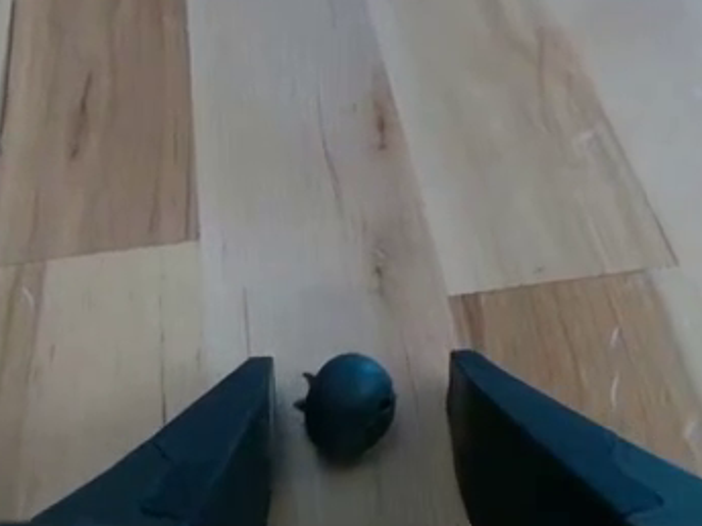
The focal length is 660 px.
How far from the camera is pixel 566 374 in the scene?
92 mm

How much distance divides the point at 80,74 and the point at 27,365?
0.183 feet

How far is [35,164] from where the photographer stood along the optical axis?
107 millimetres

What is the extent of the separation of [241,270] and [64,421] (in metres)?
0.032

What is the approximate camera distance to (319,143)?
0.111 meters

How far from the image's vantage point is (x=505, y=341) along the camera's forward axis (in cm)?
9.3

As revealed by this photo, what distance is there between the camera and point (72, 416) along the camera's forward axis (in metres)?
0.086

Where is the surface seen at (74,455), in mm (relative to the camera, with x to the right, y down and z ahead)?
(-37, 25, 85)

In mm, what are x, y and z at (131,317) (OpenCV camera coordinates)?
(-32, 8, 94)

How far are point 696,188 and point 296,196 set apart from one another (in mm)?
62

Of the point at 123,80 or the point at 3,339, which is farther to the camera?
the point at 123,80

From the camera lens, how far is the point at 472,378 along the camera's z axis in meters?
0.081

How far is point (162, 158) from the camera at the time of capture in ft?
0.359

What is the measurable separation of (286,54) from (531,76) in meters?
0.043

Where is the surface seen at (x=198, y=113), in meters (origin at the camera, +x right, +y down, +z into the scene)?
(-0.027, -0.026, 0.115)

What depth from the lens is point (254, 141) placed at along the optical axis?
0.367ft

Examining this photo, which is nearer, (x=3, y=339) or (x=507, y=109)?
(x=3, y=339)

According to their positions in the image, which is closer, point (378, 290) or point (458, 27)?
point (378, 290)

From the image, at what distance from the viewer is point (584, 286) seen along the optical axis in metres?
0.098
